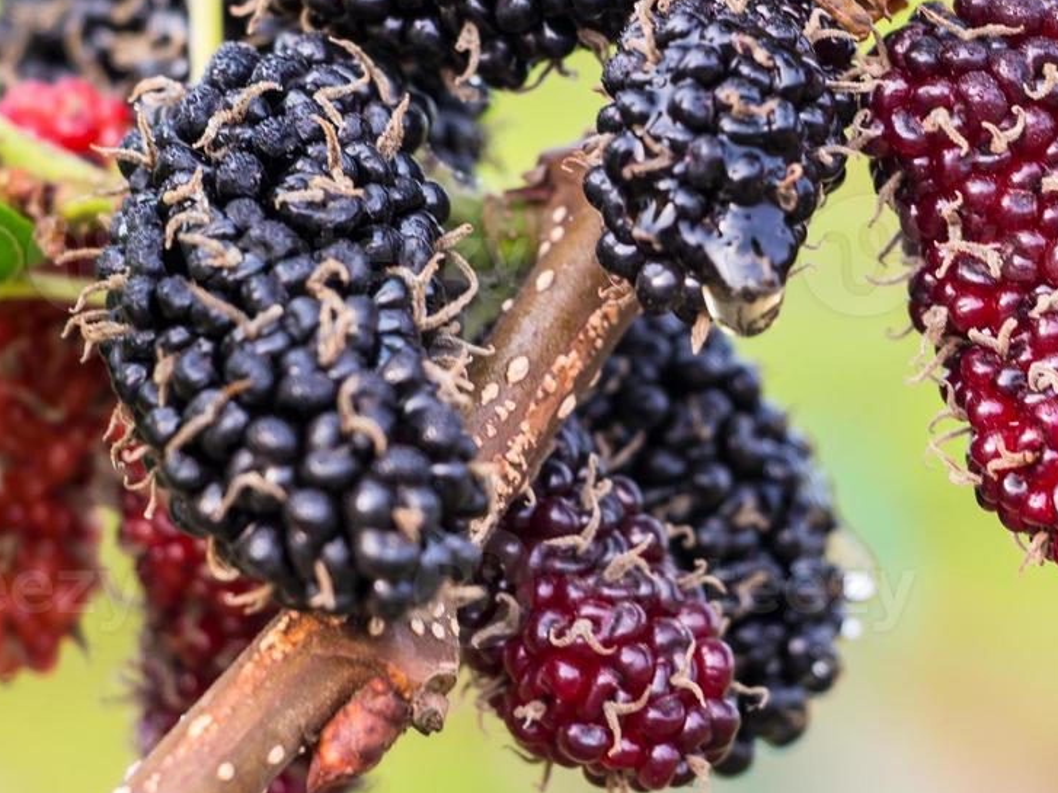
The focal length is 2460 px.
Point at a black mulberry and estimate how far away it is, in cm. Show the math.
Pixel: (293, 326)
Edges: (233, 44), (352, 608)
Size in pixels = √((352 − 233)² + (608 − 44)²) = 576 px
Physical size ≈ 2.6 cm
Depth = focal length × physical size ÷ size in pixels = 2460 × 2.6 ÷ 576 = 11.1 cm
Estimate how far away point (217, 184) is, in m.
0.12
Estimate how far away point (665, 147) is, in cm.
11.1
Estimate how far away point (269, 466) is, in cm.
10.8
